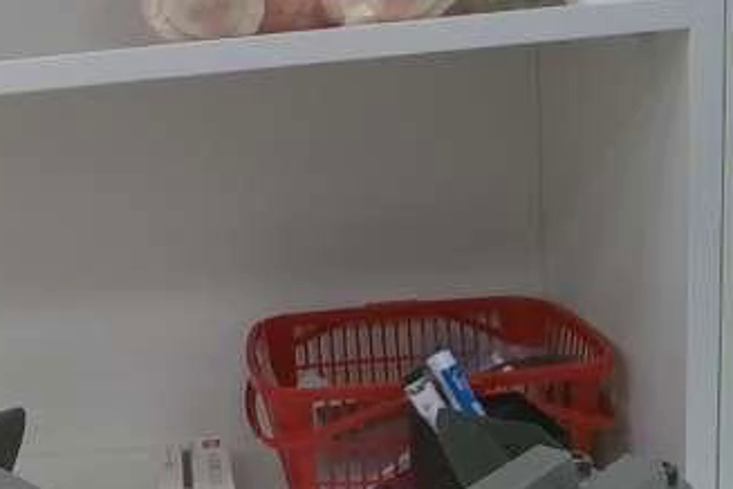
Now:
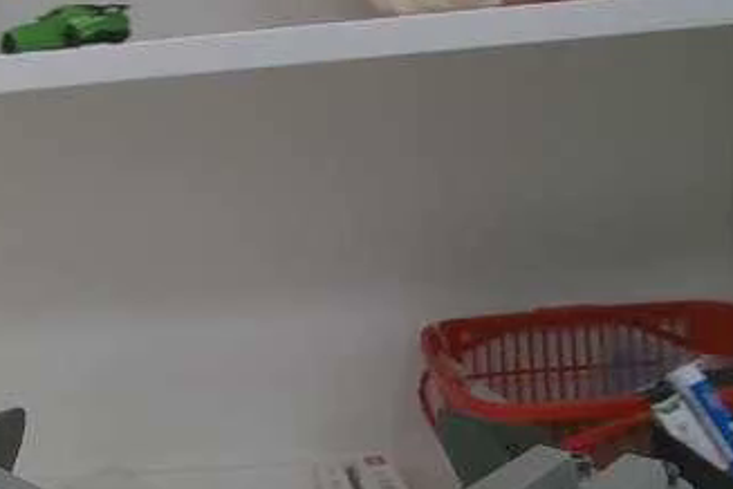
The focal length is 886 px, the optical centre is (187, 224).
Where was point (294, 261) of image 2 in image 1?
[142, 261]
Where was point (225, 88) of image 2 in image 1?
[73, 103]
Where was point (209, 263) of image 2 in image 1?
[64, 263]
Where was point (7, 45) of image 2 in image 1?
out of view
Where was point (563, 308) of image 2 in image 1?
[388, 303]
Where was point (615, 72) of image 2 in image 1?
[428, 87]
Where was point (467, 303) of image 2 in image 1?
[301, 299]
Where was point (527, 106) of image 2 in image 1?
[349, 118]
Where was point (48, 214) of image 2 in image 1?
out of view
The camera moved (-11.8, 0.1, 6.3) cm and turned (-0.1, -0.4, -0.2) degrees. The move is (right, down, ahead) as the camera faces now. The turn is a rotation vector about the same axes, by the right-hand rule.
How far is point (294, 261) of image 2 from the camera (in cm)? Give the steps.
Same point in image 1: (142, 261)
Lens distortion: small
Without the rotation = (142, 261) rotated by (0.1, 0.4, 0.2) degrees = (148, 259)
Parallax in x = 148 − 294 = -146 px
Pixels from centre = 148 − 187 = -39 px
Depth = (focal length × move right − pixels from centre × move ahead) / parallax = (886 × (-11.8) − (-39) × 6.3) / (-146) = (-10454.8 − (-245.7)) / (-146) = -10209.1 / (-146) = 69.9 cm
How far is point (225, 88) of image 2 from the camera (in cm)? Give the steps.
Same point in image 1: (73, 103)
Lens distortion: small
Without the rotation = (73, 103) rotated by (0.1, 0.4, 0.2) degrees = (80, 101)
Parallax in x = 80 − 225 = -145 px
Pixels from centre = 80 − 187 = -107 px
Depth = (focal length × move right − pixels from centre × move ahead) / parallax = (886 × (-11.8) − (-107) × 6.3) / (-145) = (-10454.8 − (-674.1)) / (-145) = -9780.7 / (-145) = 67.5 cm
